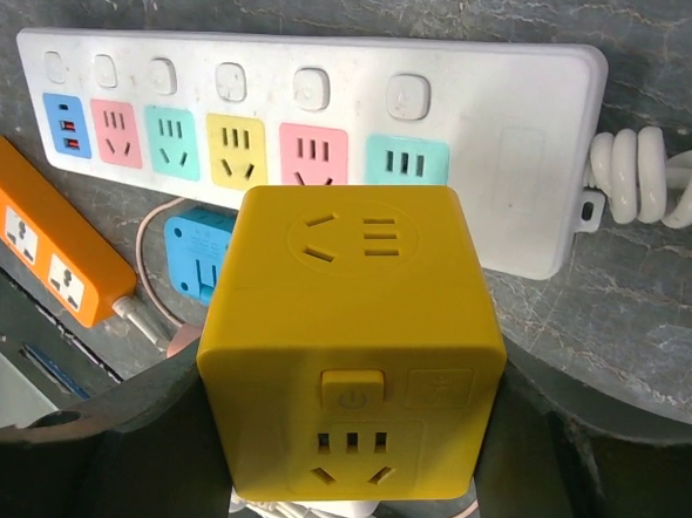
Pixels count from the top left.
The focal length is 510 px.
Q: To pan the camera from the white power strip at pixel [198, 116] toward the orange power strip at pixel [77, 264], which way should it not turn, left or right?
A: right
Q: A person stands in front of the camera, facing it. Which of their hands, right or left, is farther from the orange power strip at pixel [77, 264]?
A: left
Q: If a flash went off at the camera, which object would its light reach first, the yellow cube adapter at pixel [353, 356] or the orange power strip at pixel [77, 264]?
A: the yellow cube adapter
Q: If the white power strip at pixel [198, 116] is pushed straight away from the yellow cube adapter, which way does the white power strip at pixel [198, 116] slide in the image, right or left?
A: left
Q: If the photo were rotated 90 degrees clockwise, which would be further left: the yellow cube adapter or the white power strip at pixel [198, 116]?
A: the yellow cube adapter
